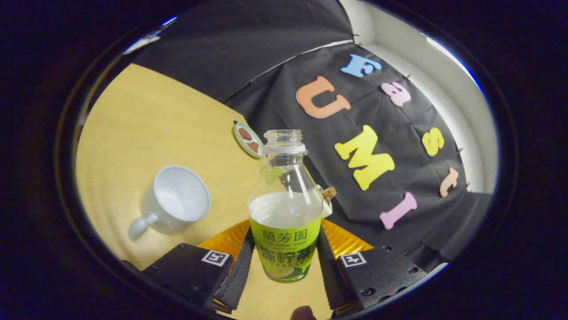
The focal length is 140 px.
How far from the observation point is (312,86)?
80.4cm

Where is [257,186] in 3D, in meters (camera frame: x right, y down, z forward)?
(-0.023, 0.021, 0.107)

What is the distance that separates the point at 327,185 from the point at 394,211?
51.2 cm

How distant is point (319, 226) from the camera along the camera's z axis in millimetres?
108

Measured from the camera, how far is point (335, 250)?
0.255 ft

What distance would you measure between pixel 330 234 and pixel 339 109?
86.1cm

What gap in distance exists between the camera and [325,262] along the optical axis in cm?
7.5

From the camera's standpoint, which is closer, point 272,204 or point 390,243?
point 272,204

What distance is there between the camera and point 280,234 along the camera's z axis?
0.090m

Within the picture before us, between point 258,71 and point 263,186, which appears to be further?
point 258,71

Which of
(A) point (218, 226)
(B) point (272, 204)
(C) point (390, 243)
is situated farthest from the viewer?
(C) point (390, 243)

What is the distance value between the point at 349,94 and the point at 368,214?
0.877 metres

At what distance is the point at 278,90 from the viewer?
0.812m

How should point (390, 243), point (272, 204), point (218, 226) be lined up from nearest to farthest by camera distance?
point (272, 204) → point (218, 226) → point (390, 243)

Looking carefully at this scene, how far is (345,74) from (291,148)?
1063 millimetres

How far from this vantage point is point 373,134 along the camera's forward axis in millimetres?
743

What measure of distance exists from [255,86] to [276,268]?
107.8 cm

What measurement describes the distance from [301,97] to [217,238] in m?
0.916

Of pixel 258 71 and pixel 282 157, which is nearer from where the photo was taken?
pixel 282 157

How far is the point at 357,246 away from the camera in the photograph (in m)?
0.078

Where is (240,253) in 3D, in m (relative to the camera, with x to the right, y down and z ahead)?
(-0.033, 0.071, 0.075)

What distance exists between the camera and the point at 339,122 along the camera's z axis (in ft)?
2.556

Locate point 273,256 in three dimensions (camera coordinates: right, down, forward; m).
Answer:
(-0.012, 0.092, 0.096)
